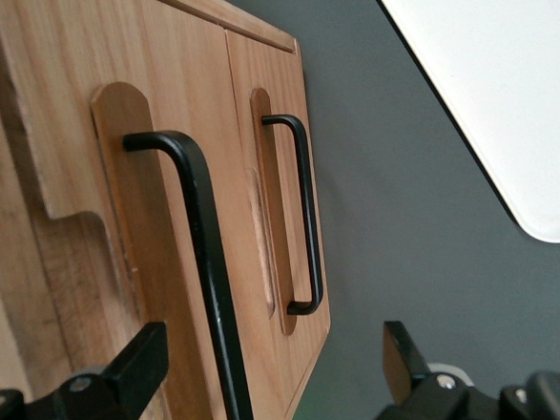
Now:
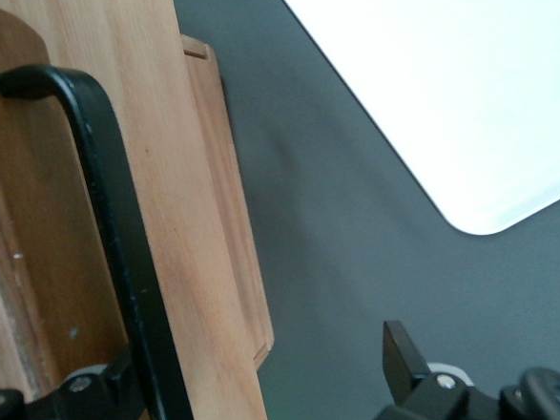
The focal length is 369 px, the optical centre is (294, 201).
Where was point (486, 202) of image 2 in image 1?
[559, 212]
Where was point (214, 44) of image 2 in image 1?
[301, 38]
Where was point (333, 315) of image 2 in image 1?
[392, 305]
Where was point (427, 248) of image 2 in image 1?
[495, 250]
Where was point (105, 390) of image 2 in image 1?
on the gripper
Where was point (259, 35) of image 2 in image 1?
[349, 33]
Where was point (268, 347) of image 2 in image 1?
[326, 331]
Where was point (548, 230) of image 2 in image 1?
out of view
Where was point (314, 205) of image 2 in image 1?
[386, 201]
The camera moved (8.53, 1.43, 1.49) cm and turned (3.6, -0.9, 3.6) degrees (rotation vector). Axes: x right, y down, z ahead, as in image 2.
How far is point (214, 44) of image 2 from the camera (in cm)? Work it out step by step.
Match in image 1: (301, 38)
Lens distortion: small
Corrected for the turn = (301, 38) rotated by (-3.6, 0.9, -3.6) degrees = (297, 65)
Parallax in x = 297 − 214 = 83 px
Pixels from centre = 297 − 294 = 3 px
Depth = (focal length × move right − pixels from centre × move ahead) ÷ parallax = (369 × 8.53 − 3 × 1.49) ÷ 83 = (3147.57 − 4.47) ÷ 83 = 3143.1 ÷ 83 = 37.9 cm
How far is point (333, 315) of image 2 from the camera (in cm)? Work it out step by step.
Match in image 1: (392, 305)
Lens distortion: small
Corrected for the turn = (392, 305) rotated by (-3.6, 0.9, -3.6) degrees = (407, 324)
Parallax in x = 407 − 333 = 74 px
Pixels from centre = 407 − 294 = 113 px
Depth = (focal length × move right − pixels from centre × move ahead) ÷ parallax = (369 × 8.53 − 113 × 1.49) ÷ 74 = (3147.57 − 168.37) ÷ 74 = 2979.2 ÷ 74 = 40.3 cm
